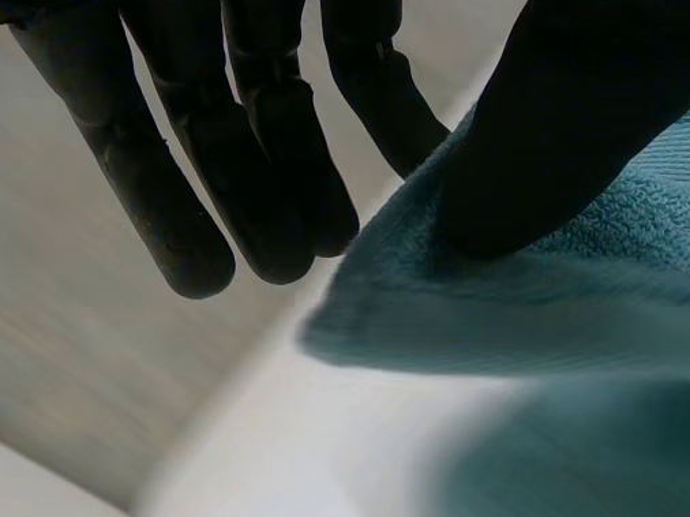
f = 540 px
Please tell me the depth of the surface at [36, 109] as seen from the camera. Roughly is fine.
529 millimetres
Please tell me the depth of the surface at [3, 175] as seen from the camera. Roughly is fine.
524 millimetres
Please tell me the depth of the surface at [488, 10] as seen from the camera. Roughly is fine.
710 millimetres
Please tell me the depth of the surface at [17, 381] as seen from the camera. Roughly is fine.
547 millimetres
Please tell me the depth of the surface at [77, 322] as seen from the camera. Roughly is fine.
563 millimetres
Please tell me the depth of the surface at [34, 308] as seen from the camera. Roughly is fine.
547 millimetres
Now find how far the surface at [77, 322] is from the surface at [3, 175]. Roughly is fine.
163 millimetres
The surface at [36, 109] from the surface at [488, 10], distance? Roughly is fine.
551 millimetres
